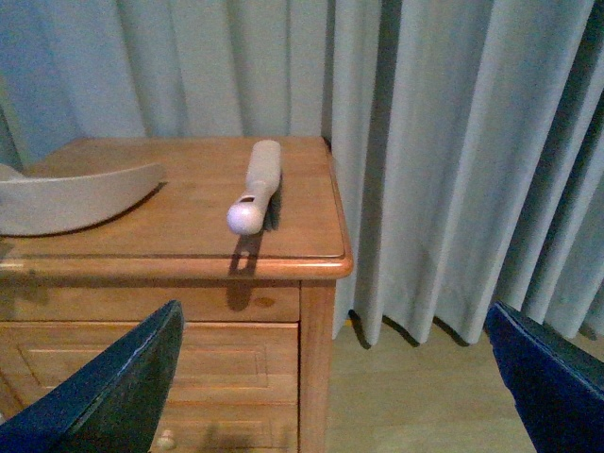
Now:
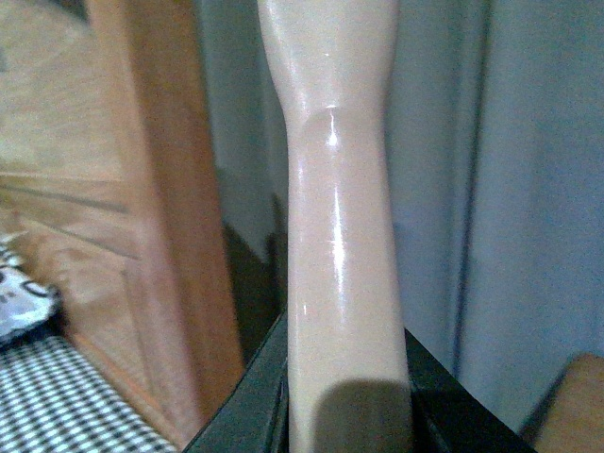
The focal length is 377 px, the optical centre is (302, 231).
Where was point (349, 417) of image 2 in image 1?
moved
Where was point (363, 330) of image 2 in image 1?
moved
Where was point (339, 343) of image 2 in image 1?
moved
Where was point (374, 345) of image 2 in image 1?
moved
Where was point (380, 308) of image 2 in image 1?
moved
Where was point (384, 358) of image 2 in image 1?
moved
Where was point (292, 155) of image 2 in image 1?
moved
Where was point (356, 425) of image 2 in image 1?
moved
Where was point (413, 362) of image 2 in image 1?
on the gripper
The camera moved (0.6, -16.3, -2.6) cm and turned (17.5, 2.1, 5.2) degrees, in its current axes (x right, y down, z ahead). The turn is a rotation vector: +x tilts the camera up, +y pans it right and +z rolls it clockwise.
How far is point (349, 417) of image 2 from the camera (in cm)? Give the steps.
In image 1: it moved, so can't triangulate
Depth by eye: about 6.6 cm
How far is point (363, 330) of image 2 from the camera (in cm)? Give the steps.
In image 1: it moved, so can't triangulate
Depth by eye: about 7.0 cm
